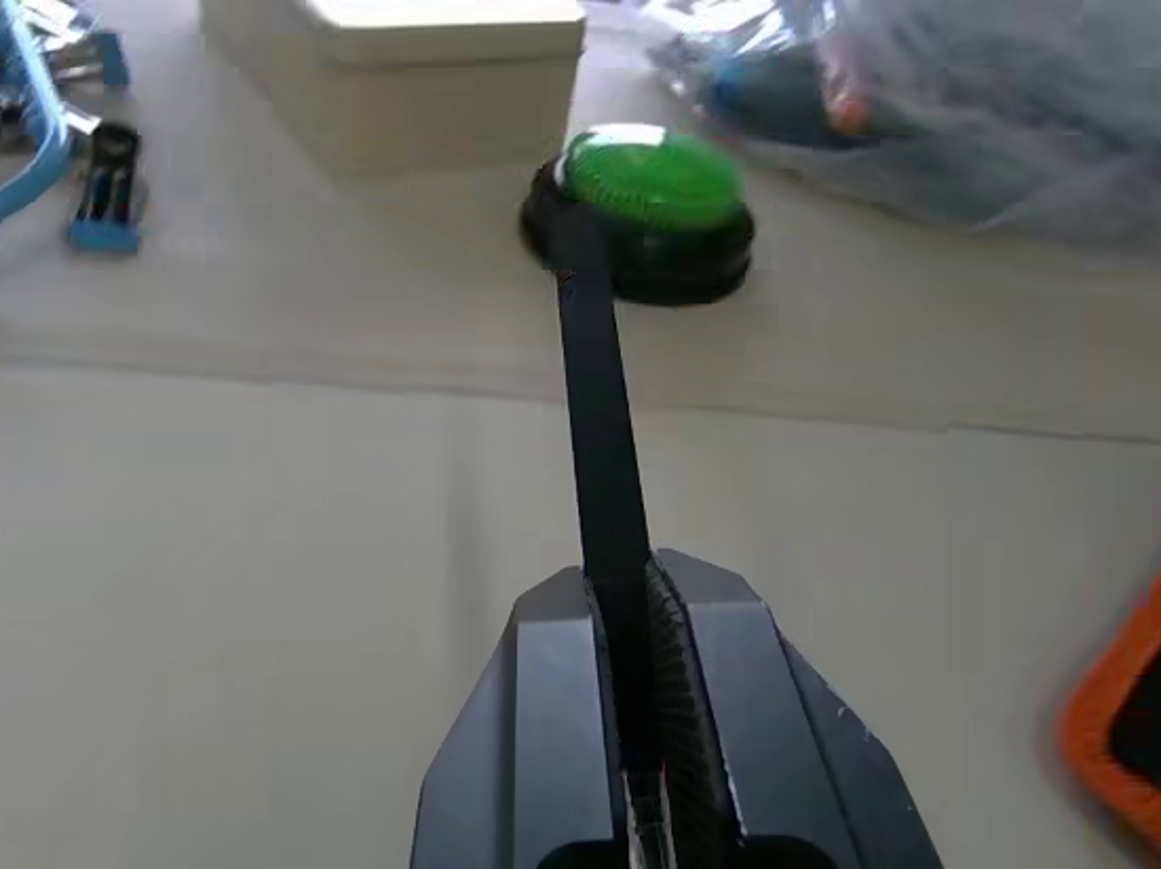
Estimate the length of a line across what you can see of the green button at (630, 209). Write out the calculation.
Actual span ≈ 7.8 cm
Edges: (535, 177), (749, 249)
Span in pixels = √((749 - 535)² + (249 - 177)²) = 226 px
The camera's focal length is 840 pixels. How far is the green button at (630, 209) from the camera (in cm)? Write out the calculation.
Depth = focal length · actual span / span in pixels = 840 · 7.8 / 226 = 29.0 cm
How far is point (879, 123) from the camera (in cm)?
31.9
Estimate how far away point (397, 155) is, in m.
0.28
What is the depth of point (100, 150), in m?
0.25
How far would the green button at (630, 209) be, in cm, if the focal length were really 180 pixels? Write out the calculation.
Depth = focal length · actual span / span in pixels = 180 · 7.8 / 226 = 6.2 cm
